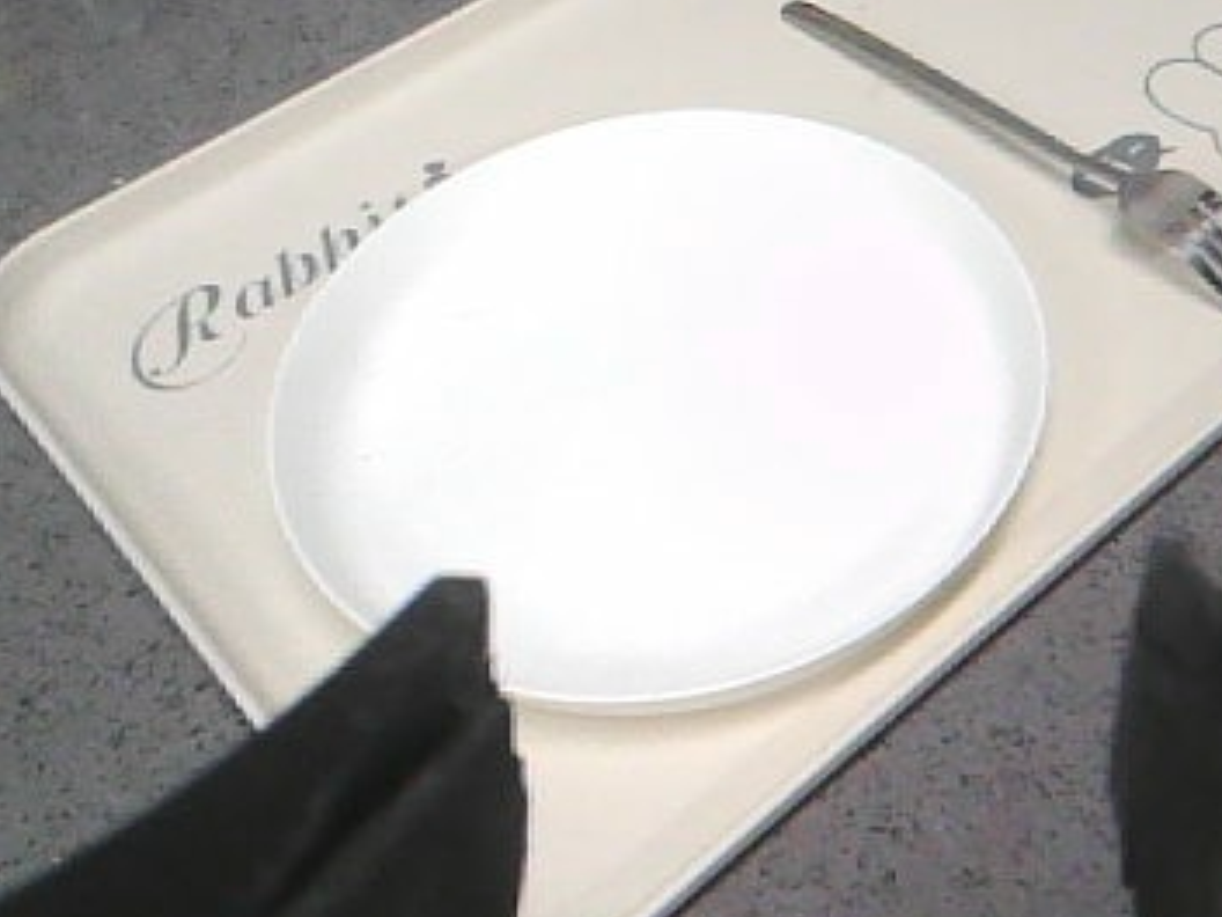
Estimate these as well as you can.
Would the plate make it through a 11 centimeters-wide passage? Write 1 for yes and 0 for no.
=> 0
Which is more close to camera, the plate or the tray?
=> Looks like the plate.
